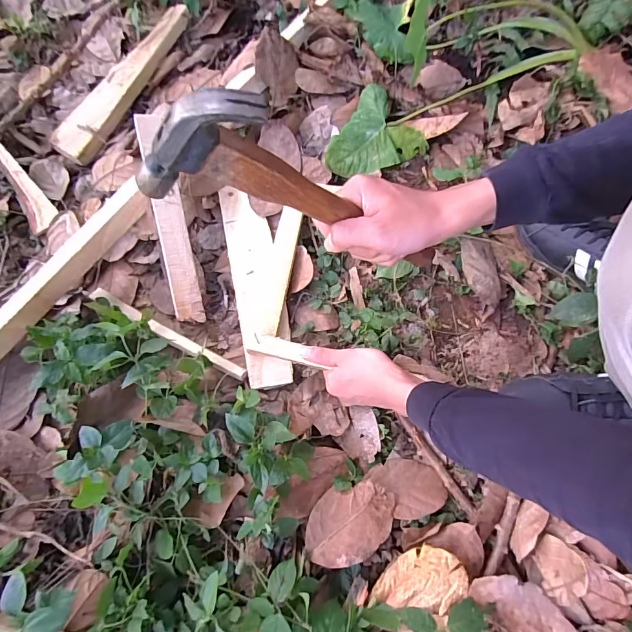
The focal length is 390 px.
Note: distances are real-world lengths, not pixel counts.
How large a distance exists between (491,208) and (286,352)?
0.292 metres

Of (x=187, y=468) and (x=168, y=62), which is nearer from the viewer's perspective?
(x=187, y=468)

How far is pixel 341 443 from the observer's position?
19.28 inches

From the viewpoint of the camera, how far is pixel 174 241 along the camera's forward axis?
1.822 feet

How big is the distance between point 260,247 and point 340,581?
0.438m

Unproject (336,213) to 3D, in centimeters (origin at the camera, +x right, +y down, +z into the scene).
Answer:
(1.7, -8.3, 32.0)

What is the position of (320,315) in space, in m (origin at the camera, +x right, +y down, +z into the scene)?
(0.006, -0.001, 0.560)

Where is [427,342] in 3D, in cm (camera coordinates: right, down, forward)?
(15.3, 3.7, 54.1)

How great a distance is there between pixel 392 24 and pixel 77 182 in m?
0.593

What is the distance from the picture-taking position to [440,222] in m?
0.328

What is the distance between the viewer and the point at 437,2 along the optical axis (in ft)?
2.002

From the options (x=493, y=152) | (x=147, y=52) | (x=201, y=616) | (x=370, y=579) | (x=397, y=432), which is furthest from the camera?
(x=147, y=52)

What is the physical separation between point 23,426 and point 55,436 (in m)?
0.044

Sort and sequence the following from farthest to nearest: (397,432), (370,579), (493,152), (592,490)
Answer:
1. (493,152)
2. (397,432)
3. (370,579)
4. (592,490)

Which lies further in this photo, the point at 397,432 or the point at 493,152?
the point at 493,152

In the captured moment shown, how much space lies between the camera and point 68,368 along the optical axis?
45.2 cm

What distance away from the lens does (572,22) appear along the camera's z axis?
0.543 meters

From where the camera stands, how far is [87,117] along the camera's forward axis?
2.227 ft

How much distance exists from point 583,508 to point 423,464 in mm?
246

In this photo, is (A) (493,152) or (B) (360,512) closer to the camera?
(B) (360,512)

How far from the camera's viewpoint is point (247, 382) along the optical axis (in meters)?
0.530

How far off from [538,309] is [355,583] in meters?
0.399

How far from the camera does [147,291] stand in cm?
59.7
